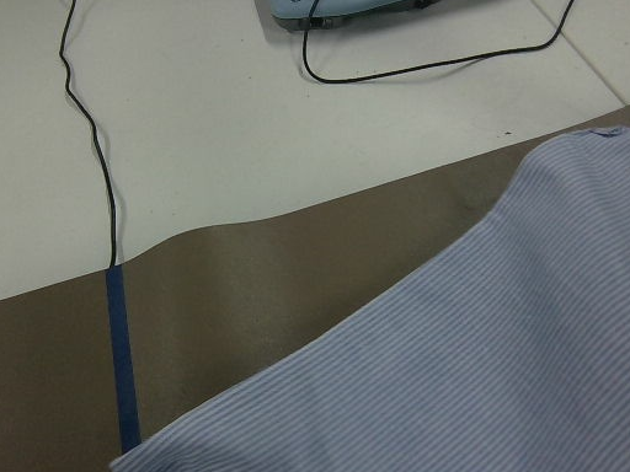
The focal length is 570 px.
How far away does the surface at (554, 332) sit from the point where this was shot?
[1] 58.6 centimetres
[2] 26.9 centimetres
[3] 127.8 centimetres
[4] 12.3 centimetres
[2]
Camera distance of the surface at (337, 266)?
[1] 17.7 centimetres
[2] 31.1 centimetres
[2]
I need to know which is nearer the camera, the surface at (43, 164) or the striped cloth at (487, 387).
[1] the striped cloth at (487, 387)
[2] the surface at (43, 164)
[1]
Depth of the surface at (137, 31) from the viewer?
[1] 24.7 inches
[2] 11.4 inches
[1]
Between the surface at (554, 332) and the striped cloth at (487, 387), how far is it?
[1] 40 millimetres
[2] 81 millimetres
[1]
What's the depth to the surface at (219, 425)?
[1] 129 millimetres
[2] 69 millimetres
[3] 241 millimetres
[3]
